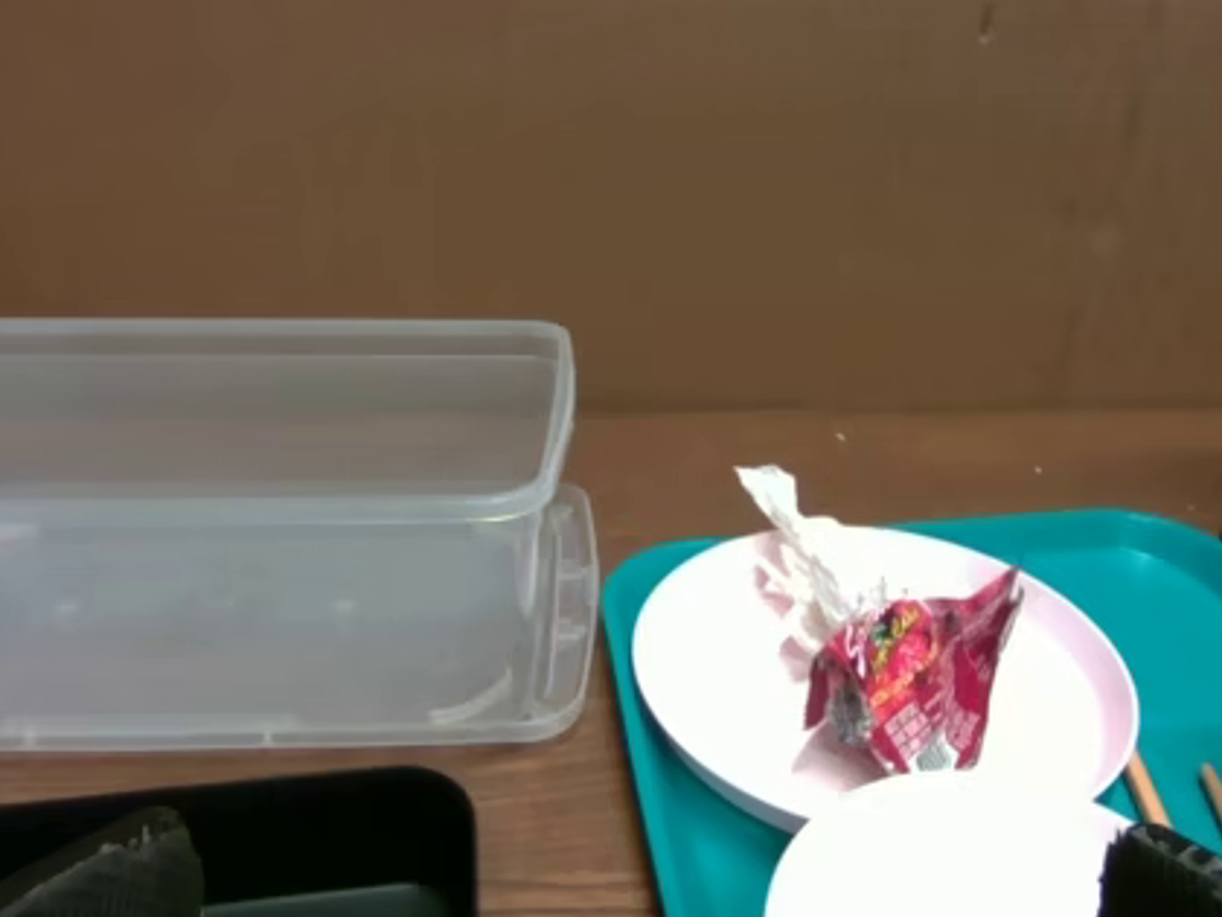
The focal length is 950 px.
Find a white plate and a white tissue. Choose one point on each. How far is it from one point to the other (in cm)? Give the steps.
White plate: at (720, 673), depth ≈ 37.2 cm
White tissue: at (816, 577), depth ≈ 39.8 cm
Offset in the image plane ≈ 5.6 cm
Depth offset = 39.8 - 37.2 = 2.6 cm
Total distance = √(offset in the image plane² + depth offset²) = √(5.6² + 2.6²) = 6.2 cm
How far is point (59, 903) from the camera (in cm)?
7.4
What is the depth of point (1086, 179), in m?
0.558
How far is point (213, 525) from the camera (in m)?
0.281
